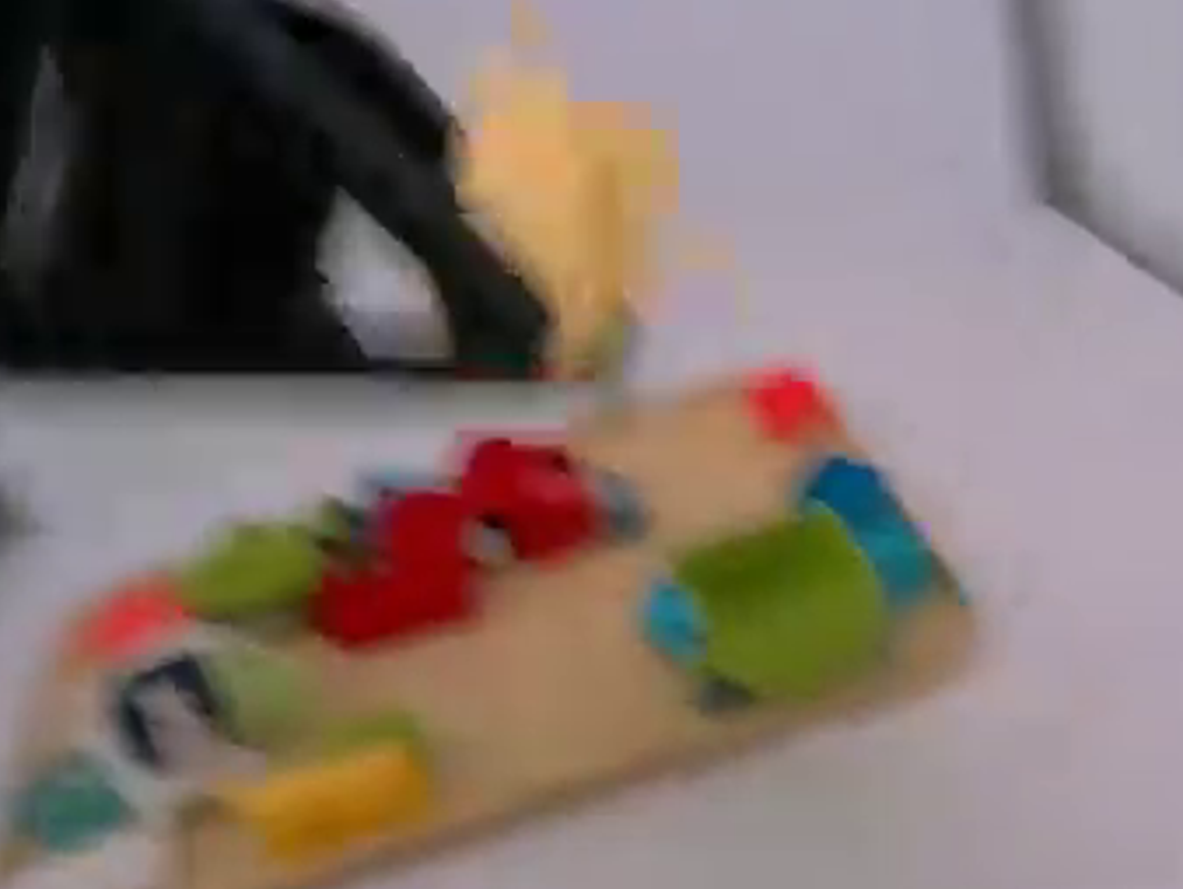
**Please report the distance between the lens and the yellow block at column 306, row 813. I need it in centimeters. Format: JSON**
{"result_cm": 47.3}

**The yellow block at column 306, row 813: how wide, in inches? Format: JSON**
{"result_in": 1.2}

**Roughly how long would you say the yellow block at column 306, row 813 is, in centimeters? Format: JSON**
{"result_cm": 6.2}

